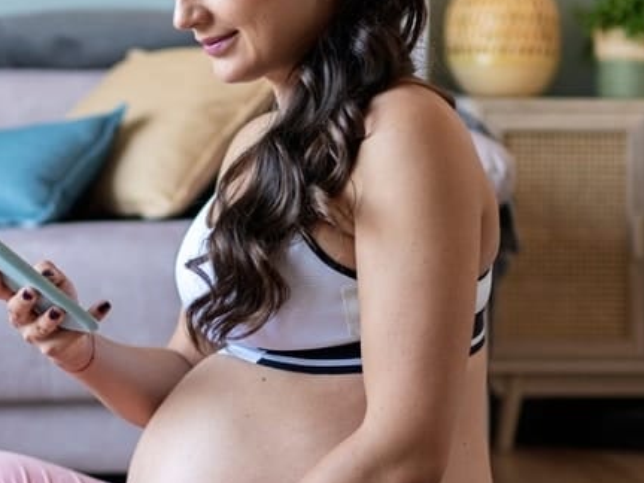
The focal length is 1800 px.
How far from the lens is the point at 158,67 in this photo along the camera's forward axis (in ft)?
11.1

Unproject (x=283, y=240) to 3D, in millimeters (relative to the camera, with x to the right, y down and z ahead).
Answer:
(-31, -1, 1453)

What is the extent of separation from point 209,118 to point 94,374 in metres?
1.59

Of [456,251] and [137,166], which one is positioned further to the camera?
[137,166]

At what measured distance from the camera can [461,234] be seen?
54.2 inches

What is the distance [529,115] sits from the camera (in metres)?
3.92

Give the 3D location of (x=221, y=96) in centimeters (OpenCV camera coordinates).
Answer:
(-18, -26, 321)

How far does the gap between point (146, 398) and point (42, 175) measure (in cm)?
149

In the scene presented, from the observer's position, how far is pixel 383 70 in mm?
1429

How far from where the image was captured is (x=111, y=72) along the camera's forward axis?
355 cm

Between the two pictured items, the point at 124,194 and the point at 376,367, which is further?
the point at 124,194

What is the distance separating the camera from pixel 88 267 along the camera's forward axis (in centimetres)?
283

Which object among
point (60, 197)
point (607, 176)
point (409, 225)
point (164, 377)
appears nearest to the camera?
point (409, 225)

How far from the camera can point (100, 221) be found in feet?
10.3

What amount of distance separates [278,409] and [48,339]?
9.0 inches

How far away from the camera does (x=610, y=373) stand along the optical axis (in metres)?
3.96

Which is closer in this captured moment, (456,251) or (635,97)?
(456,251)

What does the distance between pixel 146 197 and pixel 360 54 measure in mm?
1716

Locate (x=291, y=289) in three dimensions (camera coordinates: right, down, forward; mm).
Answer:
(-25, 40, 1469)

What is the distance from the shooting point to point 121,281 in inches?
111

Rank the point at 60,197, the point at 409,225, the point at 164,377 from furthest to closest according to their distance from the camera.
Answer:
the point at 60,197
the point at 164,377
the point at 409,225

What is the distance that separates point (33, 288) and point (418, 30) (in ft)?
1.27

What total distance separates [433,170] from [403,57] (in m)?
0.12
